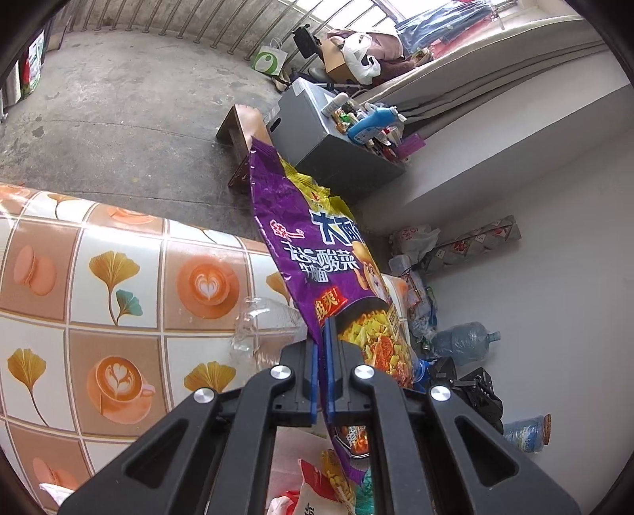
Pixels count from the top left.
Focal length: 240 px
In this image, which is closer: the crinkled purple foil noodle wrapper at pixel x=317, y=253 or the tile-patterned vinyl tablecloth at pixel x=118, y=277?
The crinkled purple foil noodle wrapper

What's the as-the-crow-flies distance from the tile-patterned vinyl tablecloth at pixel x=118, y=277 to the point at x=124, y=231? Round it.
5 cm

nearer the camera? the point at x=230, y=282 or the point at x=421, y=92
The point at x=230, y=282

Using depth, how far is the point at x=371, y=307 from the crinkled purple foil noodle wrapper at pixel x=317, y=253? Round it.
5 cm

Depth comparison between the point at x=341, y=373 and the point at x=124, y=231: which is farther?
The point at x=124, y=231

